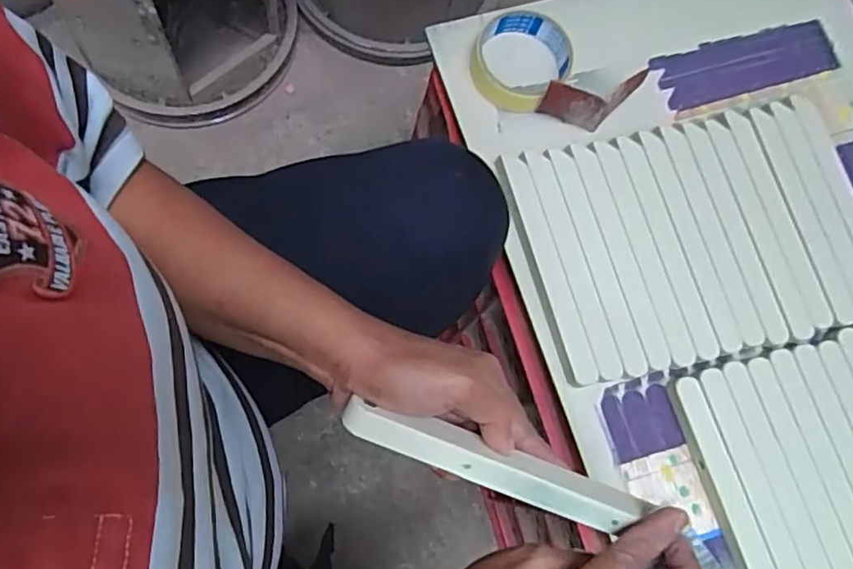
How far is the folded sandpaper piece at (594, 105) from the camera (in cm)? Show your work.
Opposite edges: (540, 99), (641, 86)
True span ≈ 8.5 cm
Span in the image = √((641 − 540)² + (99 − 86)²) = 102 px
Focal length ≈ 620 px
Depth = focal length × true span / span in the image = 620 × 8.5 / 102 = 51.7 cm
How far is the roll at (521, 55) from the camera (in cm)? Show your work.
Opposite edges: (470, 62), (572, 62)
True span ≈ 8.9 cm
Span in the image = 572 − 470 = 102 px
Depth = focal length × true span / span in the image = 620 × 8.9 / 102 = 54.1 cm
